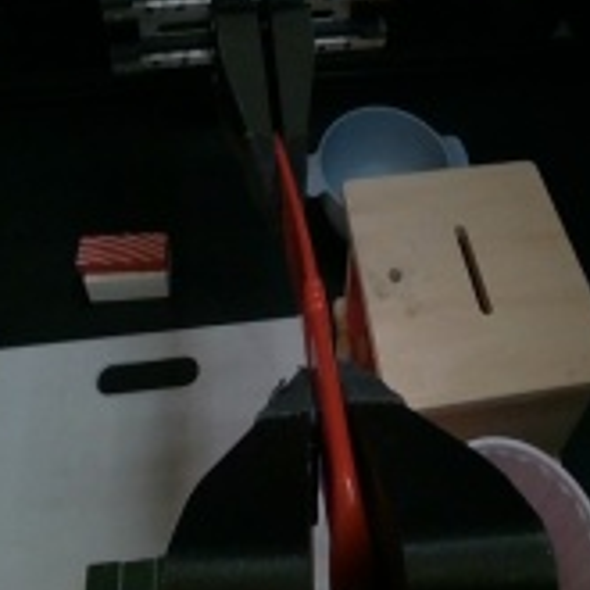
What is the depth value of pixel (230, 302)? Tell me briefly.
The distance between the lens and pixel (230, 302) is 46.7 centimeters.
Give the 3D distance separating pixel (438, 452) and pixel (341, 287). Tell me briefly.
The distance separating pixel (438, 452) and pixel (341, 287) is roughly 38.3 centimeters.
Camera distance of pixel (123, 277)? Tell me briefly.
Measured from the camera, pixel (123, 277) is 44.6 centimeters away.
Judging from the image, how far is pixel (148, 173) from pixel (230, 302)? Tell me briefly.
The estimated distance from pixel (230, 302) to pixel (148, 173) is 14.4 centimeters.
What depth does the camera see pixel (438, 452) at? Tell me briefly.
In camera coordinates, pixel (438, 452) has a depth of 9.2 centimeters.
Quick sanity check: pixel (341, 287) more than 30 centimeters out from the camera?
Yes
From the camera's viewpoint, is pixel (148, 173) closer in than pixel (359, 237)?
No
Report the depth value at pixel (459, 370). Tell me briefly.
Pixel (459, 370) lies at roughly 30.8 centimeters from the camera.
